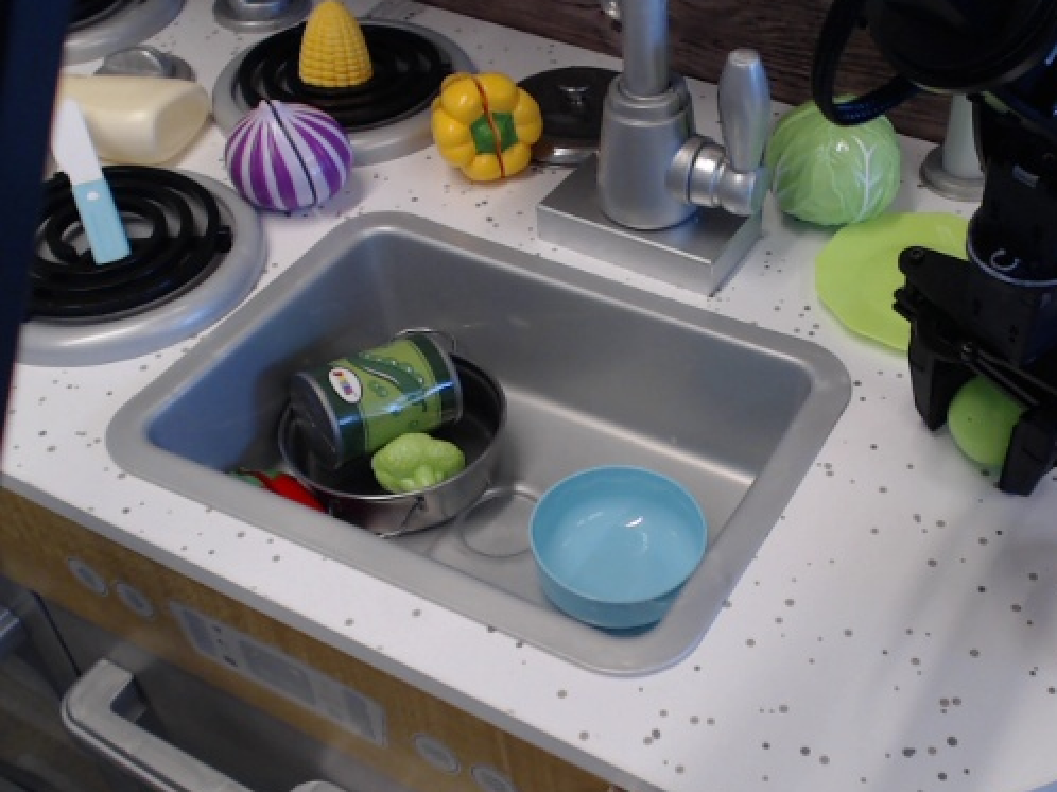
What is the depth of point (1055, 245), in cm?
38.3
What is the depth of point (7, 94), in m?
0.132
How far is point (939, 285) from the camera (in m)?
0.454
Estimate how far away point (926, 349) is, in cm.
46.6
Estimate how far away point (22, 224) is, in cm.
13.9
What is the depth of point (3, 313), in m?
0.142
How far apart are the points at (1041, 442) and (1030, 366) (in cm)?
2.7
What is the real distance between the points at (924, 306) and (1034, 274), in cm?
8.0
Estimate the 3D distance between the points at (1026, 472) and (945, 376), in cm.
4.9
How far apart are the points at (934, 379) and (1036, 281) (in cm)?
8.9
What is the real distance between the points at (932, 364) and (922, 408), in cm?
3.2
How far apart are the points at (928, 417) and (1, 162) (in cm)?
40.0
